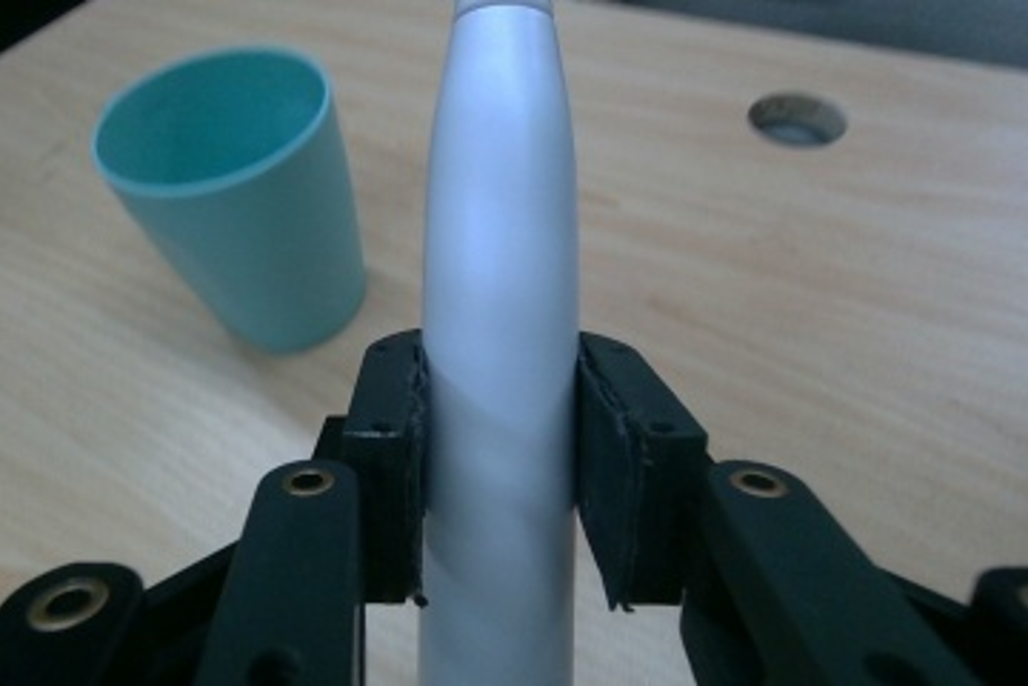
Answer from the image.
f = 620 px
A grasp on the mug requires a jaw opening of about 7.5 cm.
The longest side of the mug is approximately 12.0 cm.
